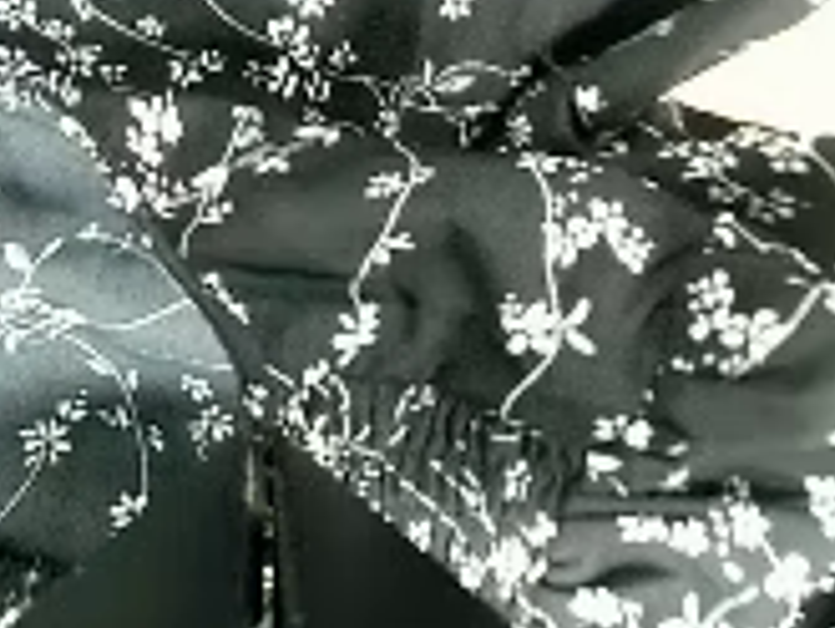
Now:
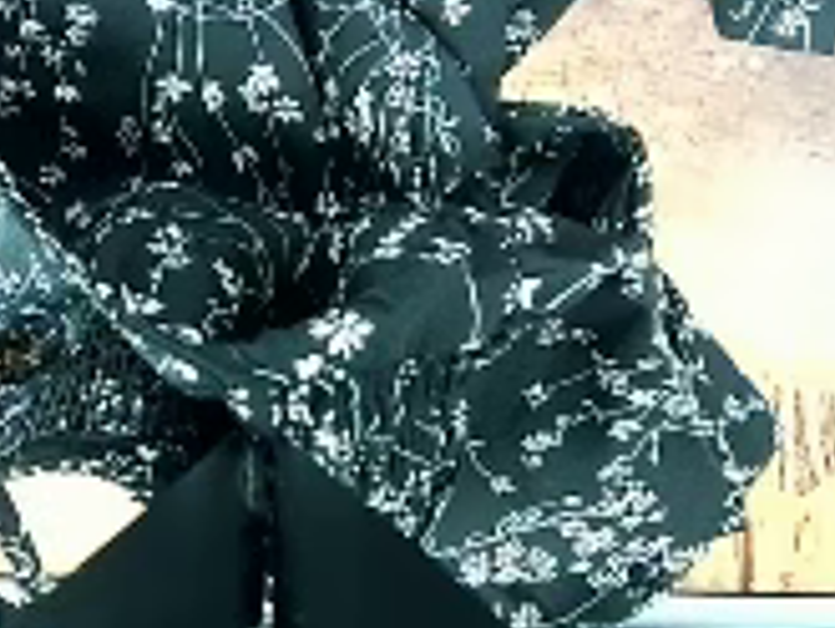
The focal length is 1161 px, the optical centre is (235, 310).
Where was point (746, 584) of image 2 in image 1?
out of view
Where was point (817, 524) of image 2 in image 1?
out of view
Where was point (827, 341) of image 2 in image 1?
out of view
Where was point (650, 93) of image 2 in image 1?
out of view
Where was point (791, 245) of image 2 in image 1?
out of view
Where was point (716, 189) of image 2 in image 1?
out of view
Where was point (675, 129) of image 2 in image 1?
out of view
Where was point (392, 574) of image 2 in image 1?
on the gripper
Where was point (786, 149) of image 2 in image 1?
out of view
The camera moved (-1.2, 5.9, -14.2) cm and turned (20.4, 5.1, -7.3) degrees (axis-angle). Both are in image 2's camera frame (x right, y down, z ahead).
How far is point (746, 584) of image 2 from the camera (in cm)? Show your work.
Same point in image 1: out of view, so can't triangulate
Estimated depth: about 39.3 cm
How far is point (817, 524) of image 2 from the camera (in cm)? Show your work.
Same point in image 1: out of view, so can't triangulate
Estimated depth: about 38.9 cm
